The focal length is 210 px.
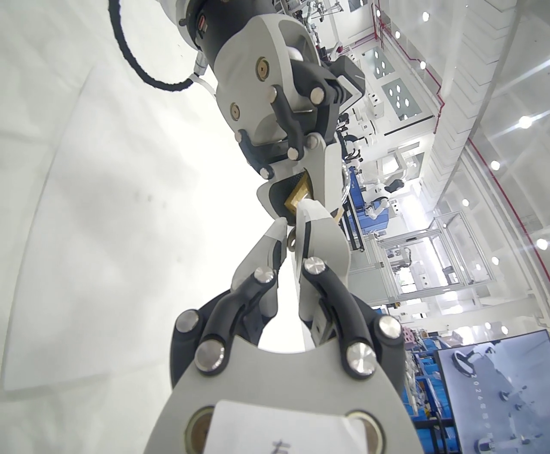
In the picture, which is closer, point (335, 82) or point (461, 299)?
point (335, 82)

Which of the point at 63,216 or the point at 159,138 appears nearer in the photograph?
the point at 63,216

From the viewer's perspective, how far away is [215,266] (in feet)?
0.933

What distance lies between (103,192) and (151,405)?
196mm

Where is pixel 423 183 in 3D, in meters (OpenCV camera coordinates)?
(4.009, -0.971, 5.721)

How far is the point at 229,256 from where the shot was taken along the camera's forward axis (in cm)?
31.6

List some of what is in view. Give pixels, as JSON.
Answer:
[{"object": "key", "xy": [292, 241]}]

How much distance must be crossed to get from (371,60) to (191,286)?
8141 millimetres

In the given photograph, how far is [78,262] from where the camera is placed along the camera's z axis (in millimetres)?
151

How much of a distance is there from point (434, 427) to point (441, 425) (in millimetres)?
92

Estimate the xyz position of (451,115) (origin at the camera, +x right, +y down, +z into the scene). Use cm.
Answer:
(348.5, -209.9, 402.4)

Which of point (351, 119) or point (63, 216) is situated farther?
point (351, 119)

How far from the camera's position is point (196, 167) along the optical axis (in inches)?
12.06

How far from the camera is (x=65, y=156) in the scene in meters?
0.161

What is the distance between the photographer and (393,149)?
18.687 ft

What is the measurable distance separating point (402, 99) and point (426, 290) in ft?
17.199

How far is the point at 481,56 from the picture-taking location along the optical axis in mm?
2845

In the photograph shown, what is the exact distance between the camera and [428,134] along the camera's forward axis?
17.410 ft
